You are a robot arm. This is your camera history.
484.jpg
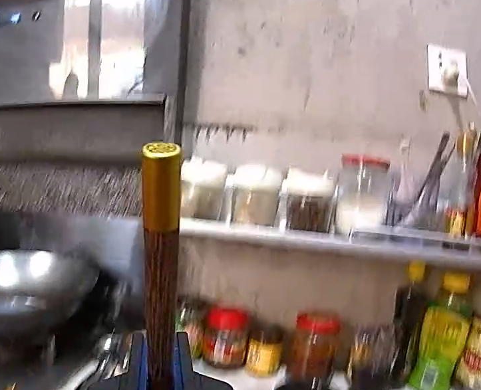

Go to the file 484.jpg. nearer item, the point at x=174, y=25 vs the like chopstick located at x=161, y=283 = The like chopstick located at x=161, y=283.
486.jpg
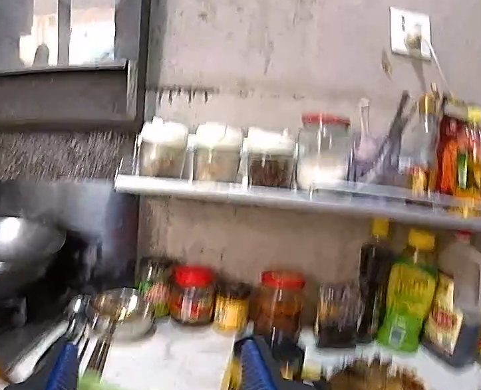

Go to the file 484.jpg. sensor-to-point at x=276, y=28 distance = 743 millimetres.
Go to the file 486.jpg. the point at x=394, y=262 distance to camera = 747 millimetres.
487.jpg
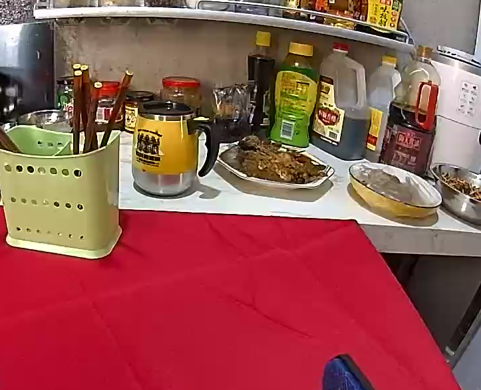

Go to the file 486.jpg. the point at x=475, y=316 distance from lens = 668 millimetres.
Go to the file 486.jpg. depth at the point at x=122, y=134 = 780 millimetres.
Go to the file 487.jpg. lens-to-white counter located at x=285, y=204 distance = 657 millimetres.
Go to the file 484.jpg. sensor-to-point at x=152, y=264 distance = 76 millimetres.
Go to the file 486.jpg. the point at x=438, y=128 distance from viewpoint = 677 millimetres.
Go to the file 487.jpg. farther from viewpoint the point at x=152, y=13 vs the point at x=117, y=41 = The point at x=117, y=41.
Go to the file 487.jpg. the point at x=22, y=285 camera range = 385 millimetres.
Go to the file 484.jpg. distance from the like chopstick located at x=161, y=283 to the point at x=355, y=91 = 730 millimetres.
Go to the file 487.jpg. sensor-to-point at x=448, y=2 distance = 914 millimetres.
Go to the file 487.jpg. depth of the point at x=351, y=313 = 428 millimetres.
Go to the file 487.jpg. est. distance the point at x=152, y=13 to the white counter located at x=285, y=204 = 440 millimetres.
